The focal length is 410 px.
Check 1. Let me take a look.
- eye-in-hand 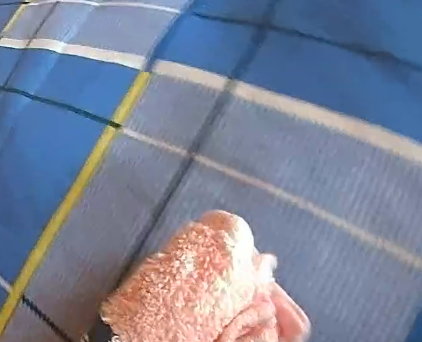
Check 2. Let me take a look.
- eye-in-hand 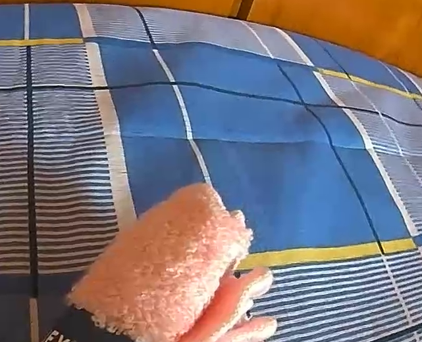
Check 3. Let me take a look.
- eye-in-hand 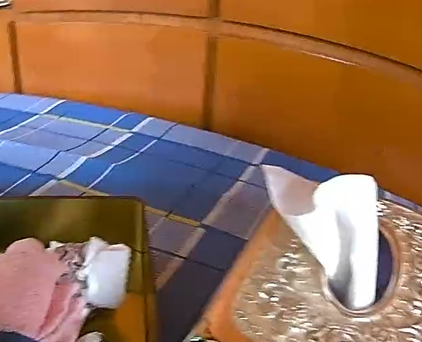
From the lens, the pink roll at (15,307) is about 16.2 cm away.
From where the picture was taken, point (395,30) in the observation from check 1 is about 17.1 cm away.
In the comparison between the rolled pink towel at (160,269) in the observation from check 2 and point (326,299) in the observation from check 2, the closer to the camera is the rolled pink towel at (160,269) in the observation from check 2.
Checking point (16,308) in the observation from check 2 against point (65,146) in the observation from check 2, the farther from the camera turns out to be point (65,146) in the observation from check 2.
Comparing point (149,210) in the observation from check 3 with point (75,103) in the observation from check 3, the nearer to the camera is point (149,210) in the observation from check 3.
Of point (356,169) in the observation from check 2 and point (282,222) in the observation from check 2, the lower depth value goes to point (282,222) in the observation from check 2.
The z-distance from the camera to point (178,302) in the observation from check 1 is 11.1 cm.
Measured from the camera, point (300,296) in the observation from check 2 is 16.5 cm away.
